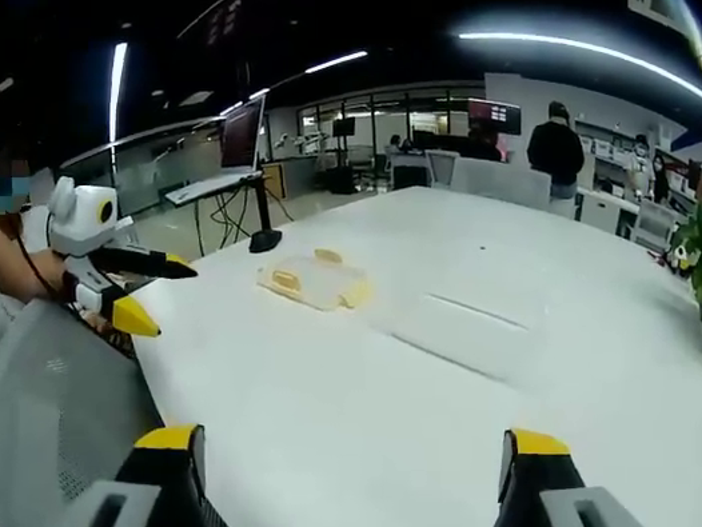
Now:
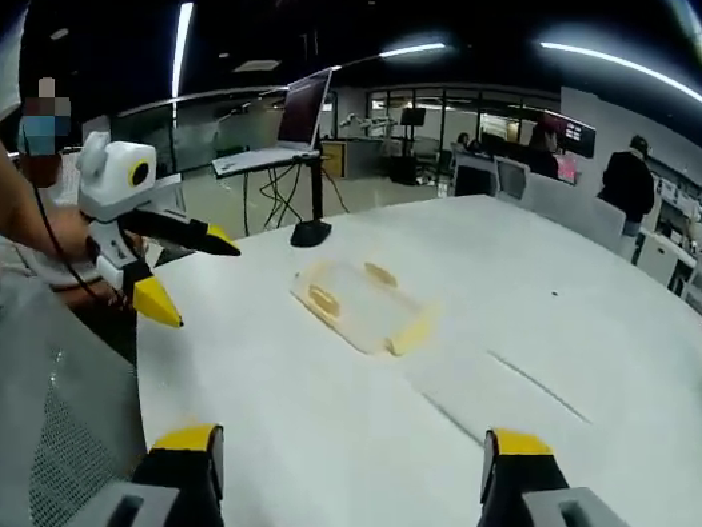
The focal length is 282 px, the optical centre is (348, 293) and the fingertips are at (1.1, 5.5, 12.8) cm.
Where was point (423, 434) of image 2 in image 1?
[384, 355]
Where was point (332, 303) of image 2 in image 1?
[293, 279]
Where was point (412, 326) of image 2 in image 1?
[359, 286]
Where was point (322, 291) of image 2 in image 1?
[283, 273]
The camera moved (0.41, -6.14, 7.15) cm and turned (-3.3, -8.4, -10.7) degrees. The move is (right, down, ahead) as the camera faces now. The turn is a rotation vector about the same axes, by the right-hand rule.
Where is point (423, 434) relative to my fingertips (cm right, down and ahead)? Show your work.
Match in image 1: (384, 355)
Lens distortion: too large to triangulate
Depth ≈ 21.1 cm
Right of the camera ≈ 6.4 cm
Down from the camera ≈ 11.9 cm
Offset = (right, down, depth) − fingertips = (6.4, 11.9, 21.1) − (1.1, 5.5, 12.8) = (5.3, 6.4, 8.3) cm
Would the fingertips close on that exact spot? no
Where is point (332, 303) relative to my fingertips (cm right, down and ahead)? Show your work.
Match in image 1: (293, 279)
Lens distortion: small
Without the rotation = (293, 279) rotated by (3.3, 8.4, 10.7) degrees = (340, 257)
Shift in y = 257 − 303 = -46 px
Pixels from centre = 257 − 293 = -36 px
Depth = (focal length × move down − pixels from centre × move ahead) ÷ shift = (282 × (-6.14) − (-36) × 7.15) ÷ (-46) = (-1731.48 − (-257.4)) ÷ (-46) = -1474.08 ÷ (-46) = 32.0 cm
Right of the camera = (x − centre x) × depth ÷ focal length = (332 − 348) × 32.0 ÷ 282 = -1.8 cm
Down from the camera = (y − centre y) × depth ÷ focal length = (303 − 293) × 32.0 ÷ 282 = 1.1 cm
Offset = (right, down, depth) − fingertips = (-1.8, 1.1, 32.0) − (1.1, 5.5, 12.8) = (-2.9, -4.4, 19.2) cm
Would the fingertips close on that exact spot? no
